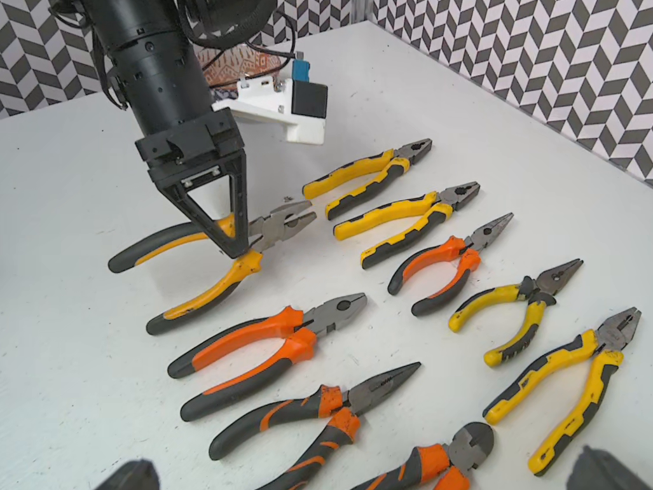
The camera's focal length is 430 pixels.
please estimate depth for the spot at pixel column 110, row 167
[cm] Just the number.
48.5
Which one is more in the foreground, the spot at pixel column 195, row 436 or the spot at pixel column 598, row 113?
spot at pixel column 195, row 436
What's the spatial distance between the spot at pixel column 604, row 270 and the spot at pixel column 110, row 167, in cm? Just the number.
53.9
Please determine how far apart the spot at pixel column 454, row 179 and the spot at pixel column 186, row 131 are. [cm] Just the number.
33.3
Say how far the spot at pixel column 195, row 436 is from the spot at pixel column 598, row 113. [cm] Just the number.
56.9
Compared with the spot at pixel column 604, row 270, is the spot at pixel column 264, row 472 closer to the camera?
yes
